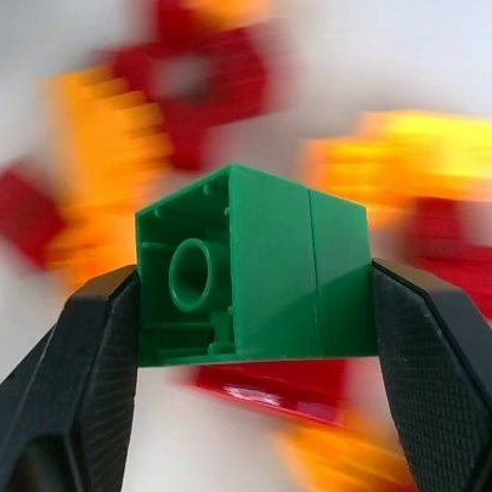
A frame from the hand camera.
the green block at (252, 267) width (real) (millimeters): 50
the green block at (252, 267) distance from viewpoint (millimeters): 84
